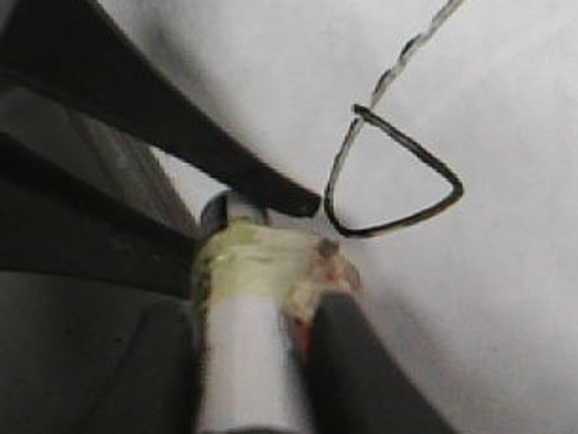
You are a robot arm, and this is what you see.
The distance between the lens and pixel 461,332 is 22.2 cm.
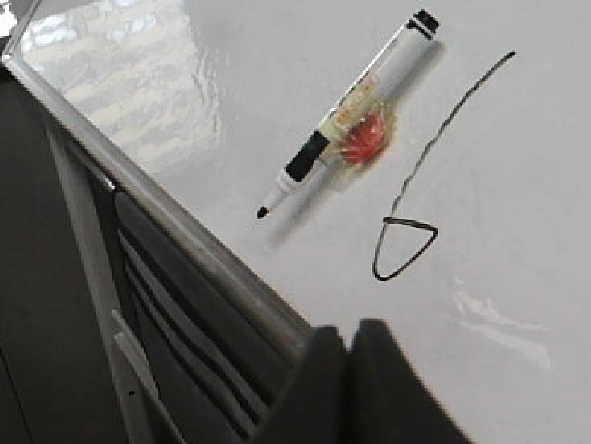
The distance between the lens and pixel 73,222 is 107.9 cm.
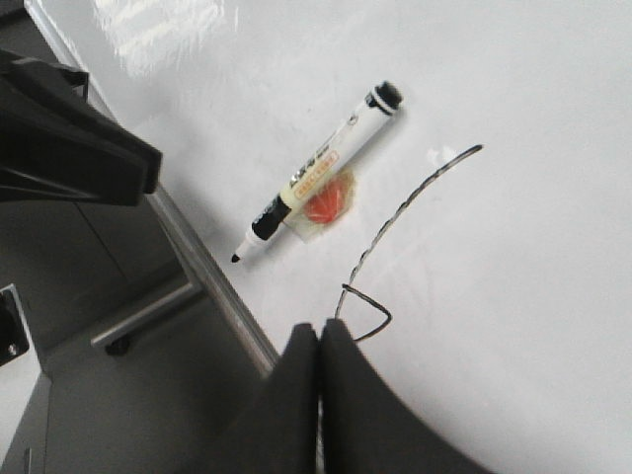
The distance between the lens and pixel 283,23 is 31.9 cm.
